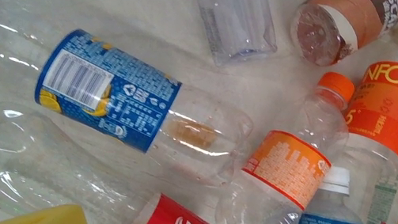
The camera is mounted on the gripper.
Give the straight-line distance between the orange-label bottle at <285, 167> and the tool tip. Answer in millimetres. 133 mm
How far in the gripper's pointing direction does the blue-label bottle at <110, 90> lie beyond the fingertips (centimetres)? 11 cm
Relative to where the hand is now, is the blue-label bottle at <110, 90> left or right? left
